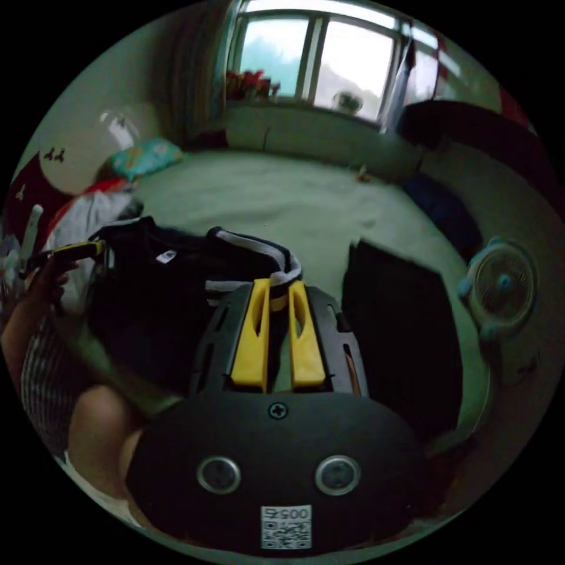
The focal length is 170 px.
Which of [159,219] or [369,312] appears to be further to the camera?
[159,219]

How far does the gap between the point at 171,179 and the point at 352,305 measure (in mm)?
1032

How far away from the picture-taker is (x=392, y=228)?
0.542 m

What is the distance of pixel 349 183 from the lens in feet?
2.679

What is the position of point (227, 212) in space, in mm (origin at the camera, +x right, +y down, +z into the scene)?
(-176, -225, 457)

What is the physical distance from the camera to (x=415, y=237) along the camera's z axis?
0.536 metres

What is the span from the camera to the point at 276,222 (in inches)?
17.78

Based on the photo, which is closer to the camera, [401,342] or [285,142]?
[401,342]

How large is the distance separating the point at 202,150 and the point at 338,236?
5.433 feet

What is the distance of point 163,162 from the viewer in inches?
30.65

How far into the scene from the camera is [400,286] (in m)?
0.302

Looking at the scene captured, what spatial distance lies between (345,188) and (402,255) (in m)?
0.523

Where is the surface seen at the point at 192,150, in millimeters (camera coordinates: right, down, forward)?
(-916, -1343, 1149)

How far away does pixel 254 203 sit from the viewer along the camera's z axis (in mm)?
505

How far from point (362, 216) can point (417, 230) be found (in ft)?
1.057

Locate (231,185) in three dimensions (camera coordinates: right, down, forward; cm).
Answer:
(-22.8, -42.5, 59.8)

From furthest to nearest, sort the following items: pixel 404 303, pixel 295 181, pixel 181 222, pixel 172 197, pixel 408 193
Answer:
1. pixel 408 193
2. pixel 295 181
3. pixel 172 197
4. pixel 181 222
5. pixel 404 303

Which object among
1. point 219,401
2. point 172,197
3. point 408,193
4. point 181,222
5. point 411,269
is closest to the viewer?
point 219,401

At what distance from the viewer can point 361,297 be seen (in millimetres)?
283

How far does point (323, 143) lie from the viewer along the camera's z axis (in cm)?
108.5

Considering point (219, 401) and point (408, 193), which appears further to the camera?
point (408, 193)

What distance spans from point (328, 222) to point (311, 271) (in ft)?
0.758

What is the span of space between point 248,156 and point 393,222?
1.099 metres
